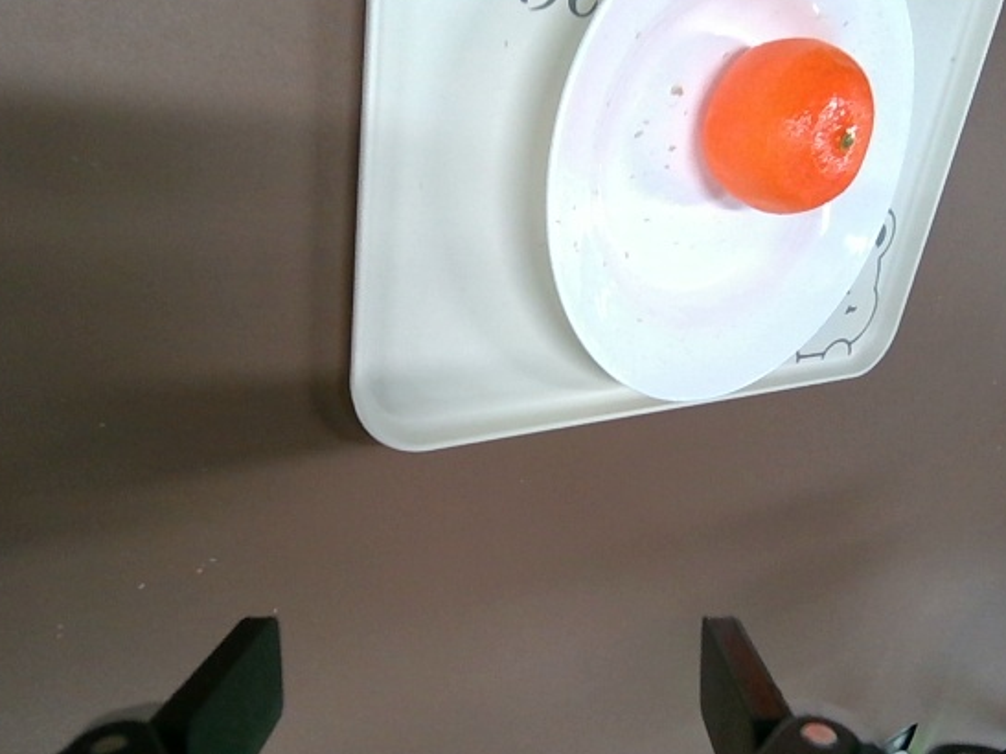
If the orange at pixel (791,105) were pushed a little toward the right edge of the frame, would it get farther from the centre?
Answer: yes
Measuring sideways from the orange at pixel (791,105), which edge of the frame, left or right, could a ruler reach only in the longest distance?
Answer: left
